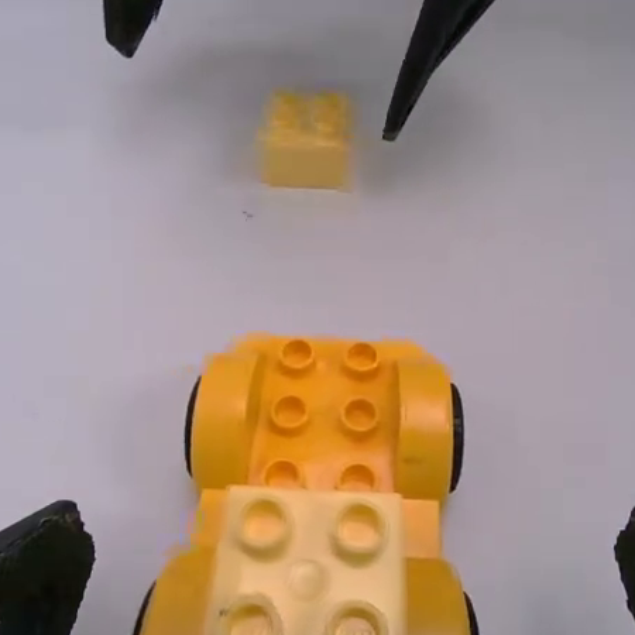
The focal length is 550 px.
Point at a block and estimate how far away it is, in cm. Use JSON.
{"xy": [304, 136], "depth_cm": 20.0}
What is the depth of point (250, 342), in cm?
14.2
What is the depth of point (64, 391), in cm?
15.6
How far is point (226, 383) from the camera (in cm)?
12.1
